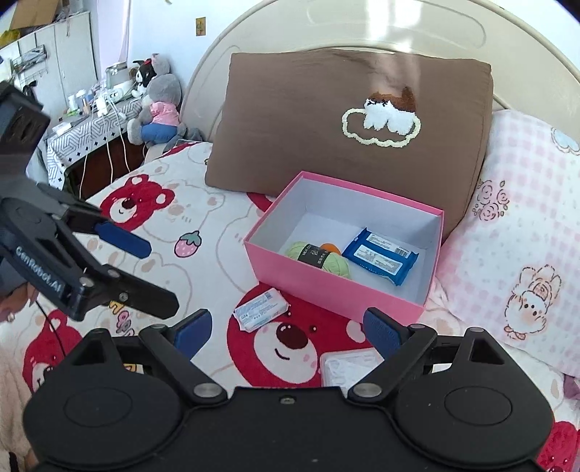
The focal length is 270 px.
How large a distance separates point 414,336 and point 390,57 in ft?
1.670

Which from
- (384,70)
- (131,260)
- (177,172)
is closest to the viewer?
(384,70)

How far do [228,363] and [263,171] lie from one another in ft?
1.336

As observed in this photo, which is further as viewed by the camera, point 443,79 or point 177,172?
point 177,172

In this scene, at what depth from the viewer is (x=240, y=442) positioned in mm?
42

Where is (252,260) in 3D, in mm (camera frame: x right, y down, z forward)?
(-56, 15, 437)

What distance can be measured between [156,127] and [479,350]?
124.3 cm

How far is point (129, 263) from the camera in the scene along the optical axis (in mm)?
520

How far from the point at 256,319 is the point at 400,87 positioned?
1.506ft

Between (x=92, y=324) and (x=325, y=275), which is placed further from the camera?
(x=92, y=324)

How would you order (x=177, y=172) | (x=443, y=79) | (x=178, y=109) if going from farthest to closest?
(x=178, y=109) > (x=177, y=172) > (x=443, y=79)

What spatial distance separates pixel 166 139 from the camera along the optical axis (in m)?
1.031

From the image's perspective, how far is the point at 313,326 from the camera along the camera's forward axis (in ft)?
1.366

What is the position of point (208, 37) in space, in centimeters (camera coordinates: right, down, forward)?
(-30.0, -81.9, 76.6)

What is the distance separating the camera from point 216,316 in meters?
0.438

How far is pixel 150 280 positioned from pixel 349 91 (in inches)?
20.99

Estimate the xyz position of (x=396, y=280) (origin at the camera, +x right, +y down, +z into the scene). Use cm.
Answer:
(18.4, 4.9, 42.6)

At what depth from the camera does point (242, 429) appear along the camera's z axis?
45 millimetres

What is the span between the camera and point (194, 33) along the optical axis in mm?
786

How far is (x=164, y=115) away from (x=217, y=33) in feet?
1.411

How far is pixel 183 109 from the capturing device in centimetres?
100.0

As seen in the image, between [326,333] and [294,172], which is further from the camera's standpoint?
[294,172]

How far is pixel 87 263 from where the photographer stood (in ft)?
0.354
